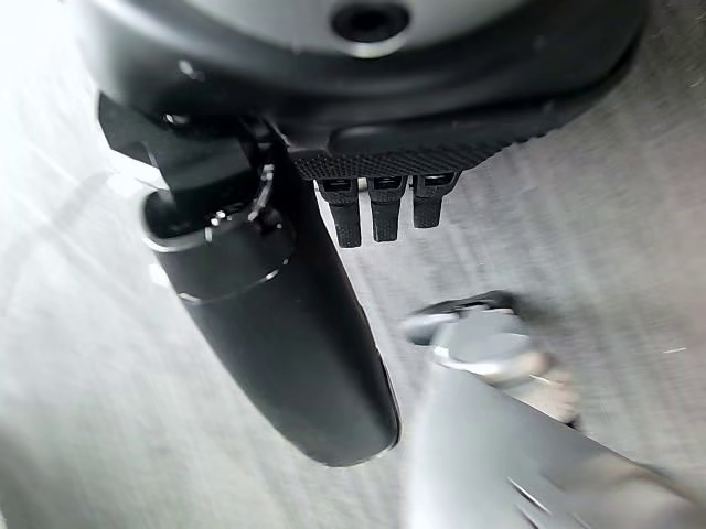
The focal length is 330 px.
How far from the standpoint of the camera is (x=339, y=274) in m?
0.080

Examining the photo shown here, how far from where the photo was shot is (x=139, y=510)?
2.816 ft

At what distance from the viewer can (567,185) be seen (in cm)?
52.5

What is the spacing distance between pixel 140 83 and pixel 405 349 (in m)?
0.604

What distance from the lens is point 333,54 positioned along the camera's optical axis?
0.140 feet

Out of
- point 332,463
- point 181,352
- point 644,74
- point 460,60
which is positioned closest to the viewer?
point 460,60

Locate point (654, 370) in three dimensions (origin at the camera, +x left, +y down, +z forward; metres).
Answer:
(-0.471, 0.149, 0.515)

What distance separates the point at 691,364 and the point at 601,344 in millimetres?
126

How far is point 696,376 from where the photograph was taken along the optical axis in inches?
19.72

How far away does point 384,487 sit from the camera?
66.7 centimetres

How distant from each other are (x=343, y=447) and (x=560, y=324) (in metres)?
0.562

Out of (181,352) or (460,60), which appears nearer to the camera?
(460,60)

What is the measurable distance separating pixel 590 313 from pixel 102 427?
1151 mm

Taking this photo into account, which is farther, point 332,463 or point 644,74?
point 644,74

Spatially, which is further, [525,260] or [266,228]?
[525,260]

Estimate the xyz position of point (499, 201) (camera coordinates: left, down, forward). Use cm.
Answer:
(-24.4, -12.3, 55.2)

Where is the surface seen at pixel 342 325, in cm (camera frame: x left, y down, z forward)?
(0.2, 1.2, 7.8)

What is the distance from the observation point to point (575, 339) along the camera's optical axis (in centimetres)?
53.8

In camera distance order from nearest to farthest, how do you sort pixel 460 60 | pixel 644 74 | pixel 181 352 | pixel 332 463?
pixel 460 60 → pixel 332 463 → pixel 644 74 → pixel 181 352

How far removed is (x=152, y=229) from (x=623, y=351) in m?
0.667

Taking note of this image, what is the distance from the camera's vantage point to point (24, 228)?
37.06 inches

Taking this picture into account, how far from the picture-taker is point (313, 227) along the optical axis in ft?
0.232

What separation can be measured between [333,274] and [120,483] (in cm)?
113.6
